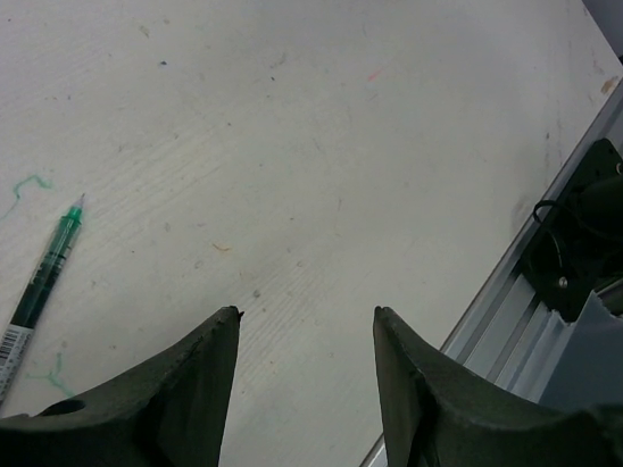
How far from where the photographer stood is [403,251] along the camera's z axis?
0.988 ft

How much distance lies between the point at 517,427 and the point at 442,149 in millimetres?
322

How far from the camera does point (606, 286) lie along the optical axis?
1.272 feet

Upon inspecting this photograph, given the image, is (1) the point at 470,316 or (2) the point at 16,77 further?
(1) the point at 470,316

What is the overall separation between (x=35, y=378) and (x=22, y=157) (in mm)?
102

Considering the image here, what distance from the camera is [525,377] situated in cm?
32.0

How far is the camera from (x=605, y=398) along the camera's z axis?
0.35 m

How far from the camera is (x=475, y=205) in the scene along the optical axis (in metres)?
0.34

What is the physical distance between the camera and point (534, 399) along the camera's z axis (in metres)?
0.32

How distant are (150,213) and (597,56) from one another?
1.670ft

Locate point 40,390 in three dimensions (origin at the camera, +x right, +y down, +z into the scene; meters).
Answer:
(-0.118, 0.069, 0.198)

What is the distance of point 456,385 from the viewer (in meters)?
0.08

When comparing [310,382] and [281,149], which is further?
[281,149]

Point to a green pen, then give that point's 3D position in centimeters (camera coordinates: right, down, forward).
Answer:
[41, 293], at (-12.0, 2.7, 20.2)

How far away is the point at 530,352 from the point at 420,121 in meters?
0.20

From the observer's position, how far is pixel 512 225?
1.168ft

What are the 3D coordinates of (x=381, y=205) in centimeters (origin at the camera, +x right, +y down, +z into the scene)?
(4.8, -1.9, 30.1)
